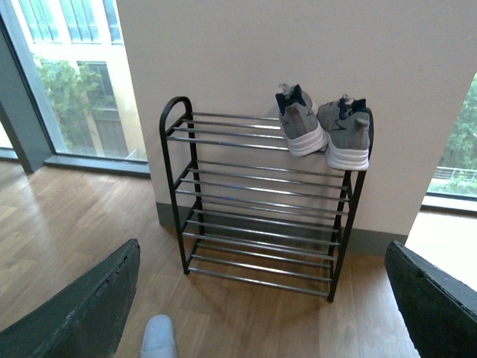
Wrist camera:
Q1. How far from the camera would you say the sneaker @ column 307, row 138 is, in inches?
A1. about 23 inches

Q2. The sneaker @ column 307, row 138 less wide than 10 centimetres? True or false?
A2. true

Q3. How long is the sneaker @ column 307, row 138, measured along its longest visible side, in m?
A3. about 0.14 metres

